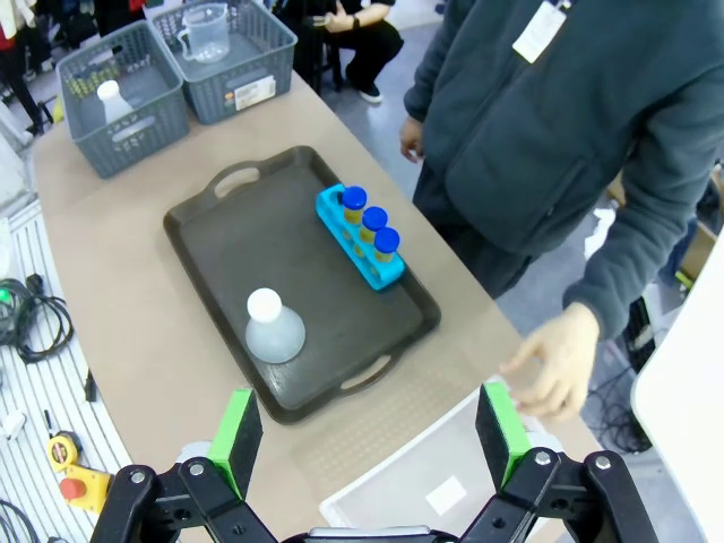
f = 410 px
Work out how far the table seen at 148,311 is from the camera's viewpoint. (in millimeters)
approx. 572 millimeters
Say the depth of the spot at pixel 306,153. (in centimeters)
approx. 69 centimeters
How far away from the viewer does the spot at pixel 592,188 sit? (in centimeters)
approx. 51 centimeters
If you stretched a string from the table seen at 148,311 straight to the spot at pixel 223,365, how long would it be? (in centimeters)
approx. 15 centimeters
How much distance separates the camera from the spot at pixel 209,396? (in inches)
approx. 21 inches
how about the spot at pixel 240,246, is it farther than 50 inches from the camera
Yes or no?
no
